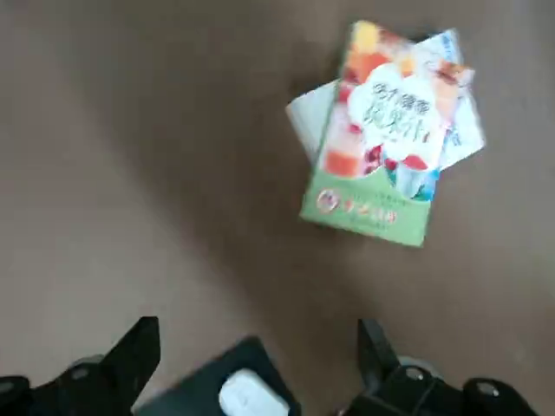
- fingertip plane to the floral book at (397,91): 29.9 cm
- TCP correction for the floral book: right: 15.5 cm, up: 17.0 cm
